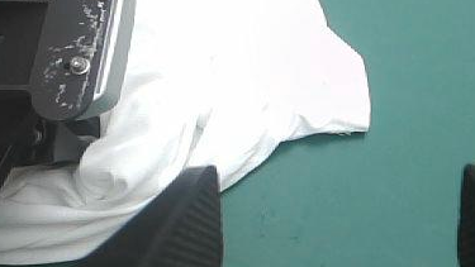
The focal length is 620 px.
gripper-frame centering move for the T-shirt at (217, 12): left: 85 millimetres, down: 67 millimetres
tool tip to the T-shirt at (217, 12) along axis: 337 millimetres
